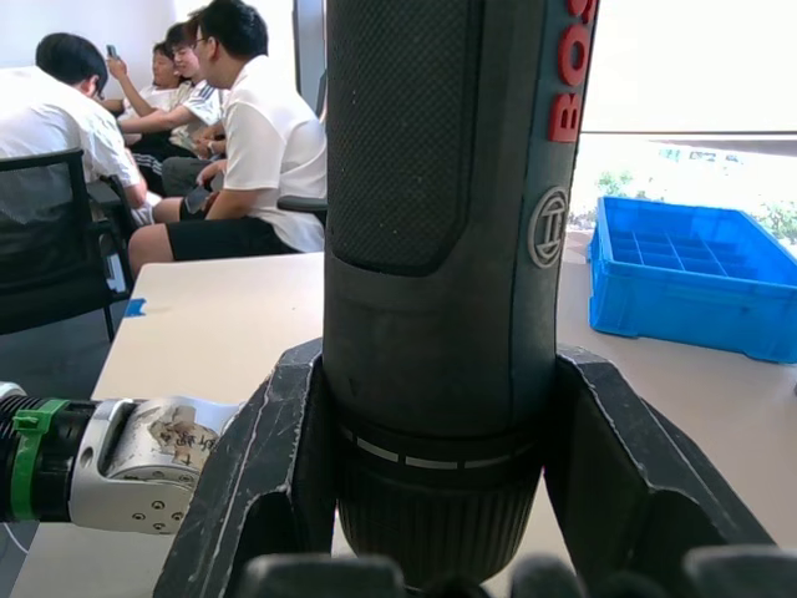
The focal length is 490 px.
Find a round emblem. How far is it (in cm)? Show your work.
Position in the image: (549, 218)
Opposite edges: (543, 268), (551, 189)
Size in the image = sqrt((551 - 543)**2 + (268 - 189)**2) = 79 px
True size ~ 1.0 cm
Distance = focal length * true size / size in the image = 490 * 1.0 / 79 = 6.2 cm
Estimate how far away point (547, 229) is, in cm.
6.4
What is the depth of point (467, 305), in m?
0.063
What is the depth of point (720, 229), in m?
0.680
